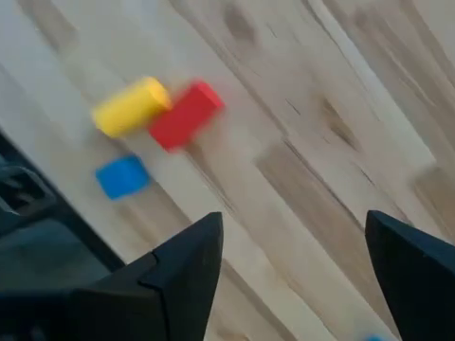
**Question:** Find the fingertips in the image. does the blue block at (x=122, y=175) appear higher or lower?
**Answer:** In the image, the blue block at (x=122, y=175) appears higher than the fingertips.

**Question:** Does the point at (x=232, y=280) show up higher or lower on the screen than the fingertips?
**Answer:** The point at (x=232, y=280) is lower in the photo.

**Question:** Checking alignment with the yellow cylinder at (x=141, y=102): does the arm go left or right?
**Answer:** That's left.

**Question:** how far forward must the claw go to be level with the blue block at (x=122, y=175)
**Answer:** Estimated 16.0 cm.

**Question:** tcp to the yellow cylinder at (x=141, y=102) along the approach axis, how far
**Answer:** Approximately 16.5 cm.

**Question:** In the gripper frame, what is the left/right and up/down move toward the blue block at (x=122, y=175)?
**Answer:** Move 14.1 cm to the left and 4.4 cm down.

